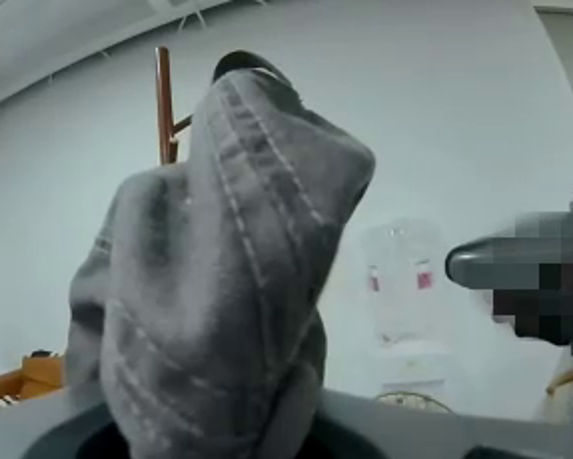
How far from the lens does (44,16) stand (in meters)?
1.288

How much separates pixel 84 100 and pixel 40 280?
1.360 meters

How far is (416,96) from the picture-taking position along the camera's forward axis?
1470 mm

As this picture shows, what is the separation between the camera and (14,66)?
5.155 feet

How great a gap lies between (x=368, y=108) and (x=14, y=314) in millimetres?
2699

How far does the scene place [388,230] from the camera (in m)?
1.260

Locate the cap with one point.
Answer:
(228, 294)

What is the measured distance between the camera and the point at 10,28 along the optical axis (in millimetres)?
1233

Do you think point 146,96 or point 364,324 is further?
point 146,96

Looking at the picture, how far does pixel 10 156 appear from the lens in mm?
1723

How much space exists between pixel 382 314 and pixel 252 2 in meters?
1.858

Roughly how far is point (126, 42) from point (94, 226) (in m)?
1.348

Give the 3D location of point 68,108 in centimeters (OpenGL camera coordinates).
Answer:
(-153.9, 91.7, -170.5)

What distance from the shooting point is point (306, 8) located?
1.573 metres

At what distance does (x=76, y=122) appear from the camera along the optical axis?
1.685 m

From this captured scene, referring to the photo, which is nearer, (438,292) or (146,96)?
(438,292)

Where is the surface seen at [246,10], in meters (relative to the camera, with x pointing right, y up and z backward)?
(-0.168, 1.349, -1.614)

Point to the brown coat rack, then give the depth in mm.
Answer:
[162,122], 551 mm
